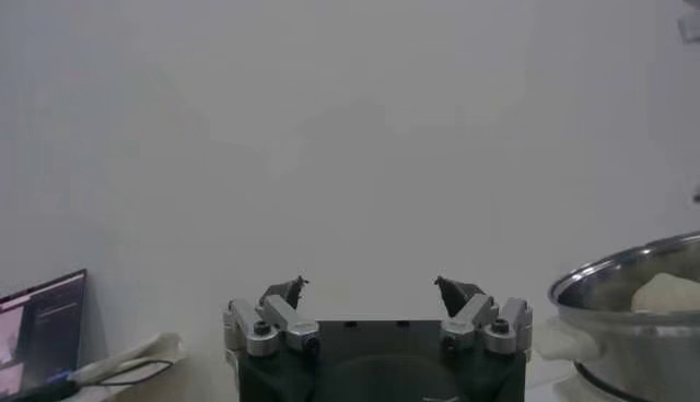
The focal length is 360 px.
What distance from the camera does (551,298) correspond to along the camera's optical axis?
1.192ft

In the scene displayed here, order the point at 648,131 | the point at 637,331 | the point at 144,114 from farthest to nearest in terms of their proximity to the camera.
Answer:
the point at 144,114 > the point at 648,131 > the point at 637,331

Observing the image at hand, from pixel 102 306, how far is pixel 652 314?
86.4cm

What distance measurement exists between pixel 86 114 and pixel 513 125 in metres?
0.851

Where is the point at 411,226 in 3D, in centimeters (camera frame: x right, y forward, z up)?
(10.7, 64.8, -4.3)

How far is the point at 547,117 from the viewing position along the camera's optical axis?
24.98 inches

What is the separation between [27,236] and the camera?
0.755 metres

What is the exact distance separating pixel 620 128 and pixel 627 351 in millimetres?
502

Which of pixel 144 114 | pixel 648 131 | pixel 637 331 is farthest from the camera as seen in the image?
pixel 144 114

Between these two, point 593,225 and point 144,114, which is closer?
point 593,225

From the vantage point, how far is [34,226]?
0.753 metres

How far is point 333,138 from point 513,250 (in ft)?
1.251

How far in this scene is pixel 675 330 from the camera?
244 millimetres

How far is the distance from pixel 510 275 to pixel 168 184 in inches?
26.23

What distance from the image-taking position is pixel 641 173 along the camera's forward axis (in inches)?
24.34

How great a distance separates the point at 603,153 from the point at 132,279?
0.913 meters

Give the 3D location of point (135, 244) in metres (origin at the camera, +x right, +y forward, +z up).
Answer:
(-0.434, 0.714, -0.083)

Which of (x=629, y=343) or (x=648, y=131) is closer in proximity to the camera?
(x=629, y=343)

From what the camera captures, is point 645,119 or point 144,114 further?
point 144,114

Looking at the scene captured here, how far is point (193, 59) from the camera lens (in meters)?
0.714

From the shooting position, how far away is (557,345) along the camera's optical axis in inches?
12.64

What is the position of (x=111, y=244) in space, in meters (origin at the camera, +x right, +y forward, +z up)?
(-0.488, 0.722, -0.084)

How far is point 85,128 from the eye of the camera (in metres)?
0.745
